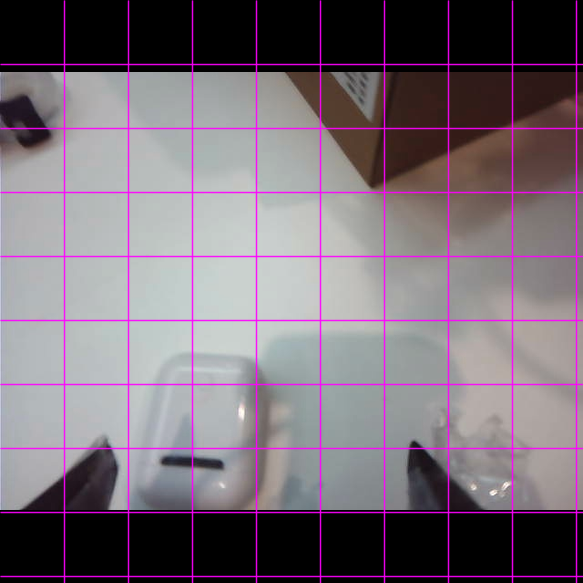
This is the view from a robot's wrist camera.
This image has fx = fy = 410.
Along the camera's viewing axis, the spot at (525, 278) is 0.200 m out.
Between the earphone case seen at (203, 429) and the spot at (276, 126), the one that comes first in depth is the earphone case seen at (203, 429).
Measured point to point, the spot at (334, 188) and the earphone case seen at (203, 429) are 0.140 m apart.
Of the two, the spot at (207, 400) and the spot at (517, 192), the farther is the spot at (517, 192).
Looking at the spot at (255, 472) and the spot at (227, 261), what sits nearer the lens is the spot at (255, 472).
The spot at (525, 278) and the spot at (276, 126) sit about 0.158 m from each other.
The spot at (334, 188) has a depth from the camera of 0.224 m.
